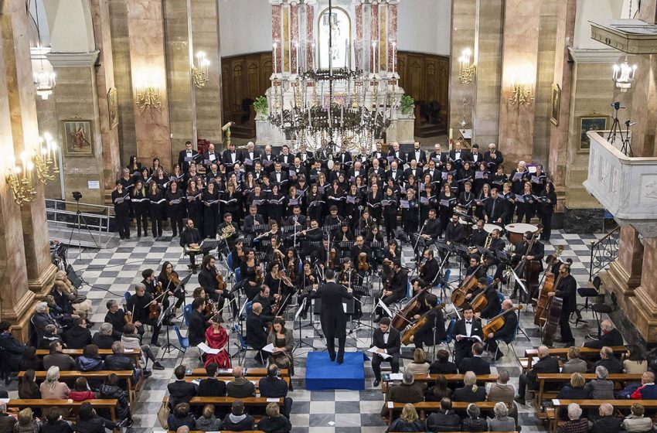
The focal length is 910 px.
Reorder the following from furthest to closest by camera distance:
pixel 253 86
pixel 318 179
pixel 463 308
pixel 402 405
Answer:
pixel 253 86, pixel 318 179, pixel 463 308, pixel 402 405

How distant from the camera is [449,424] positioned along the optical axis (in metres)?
12.3

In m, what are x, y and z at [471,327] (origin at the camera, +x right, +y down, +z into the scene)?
(2.30, 1.79, 14.71)

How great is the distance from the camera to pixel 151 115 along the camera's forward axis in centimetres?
2459

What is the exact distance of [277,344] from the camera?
1461 cm

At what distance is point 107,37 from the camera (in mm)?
23250

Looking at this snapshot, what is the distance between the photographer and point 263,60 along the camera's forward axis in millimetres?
32406

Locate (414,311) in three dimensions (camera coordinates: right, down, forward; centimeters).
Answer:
(149, 164, 1577)

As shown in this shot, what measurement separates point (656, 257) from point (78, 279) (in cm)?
1139

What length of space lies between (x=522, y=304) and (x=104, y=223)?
11.0 metres

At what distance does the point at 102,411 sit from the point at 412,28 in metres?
22.2

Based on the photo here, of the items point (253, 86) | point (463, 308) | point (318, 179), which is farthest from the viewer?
point (253, 86)

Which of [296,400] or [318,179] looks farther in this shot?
[318,179]

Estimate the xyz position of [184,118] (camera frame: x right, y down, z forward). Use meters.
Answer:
(-4.03, -2.73, 25.47)

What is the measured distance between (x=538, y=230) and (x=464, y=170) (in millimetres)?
4787

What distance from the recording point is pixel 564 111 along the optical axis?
22.2m

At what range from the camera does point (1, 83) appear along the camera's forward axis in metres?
15.5

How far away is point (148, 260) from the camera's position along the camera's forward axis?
69.2ft

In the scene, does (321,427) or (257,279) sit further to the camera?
(257,279)

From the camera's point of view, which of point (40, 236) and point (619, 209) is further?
point (40, 236)

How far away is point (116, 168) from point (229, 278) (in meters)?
6.39

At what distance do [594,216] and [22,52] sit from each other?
45.0 ft

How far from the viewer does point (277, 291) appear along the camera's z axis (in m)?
16.9
